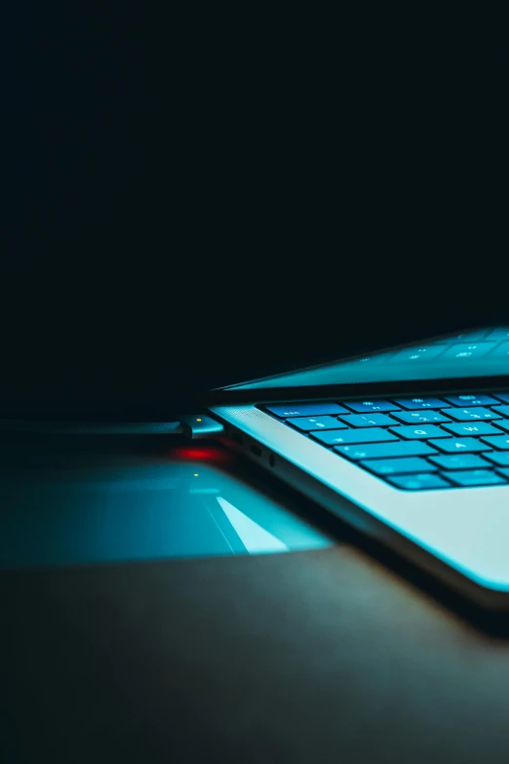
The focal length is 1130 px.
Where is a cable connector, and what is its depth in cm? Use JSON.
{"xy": [200, 426], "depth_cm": 34.6}
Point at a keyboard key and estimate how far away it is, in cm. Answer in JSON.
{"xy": [386, 450], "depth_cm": 31.1}
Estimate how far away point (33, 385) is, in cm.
36.6
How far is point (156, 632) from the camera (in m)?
0.237
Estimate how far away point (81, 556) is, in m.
0.265
